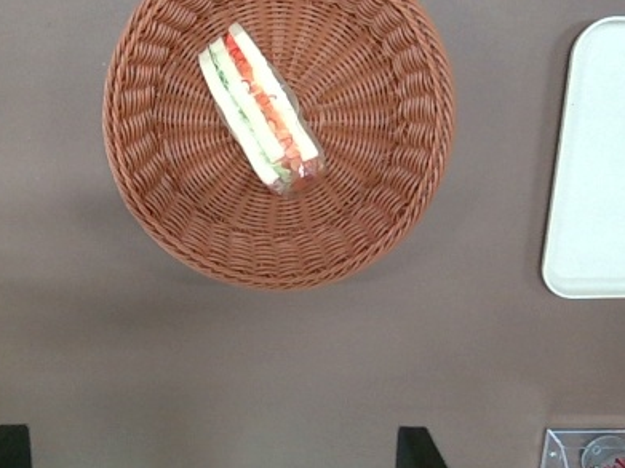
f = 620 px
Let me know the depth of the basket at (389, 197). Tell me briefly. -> About 22.3in from the camera.
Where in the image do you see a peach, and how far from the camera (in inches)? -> I don't see a peach.
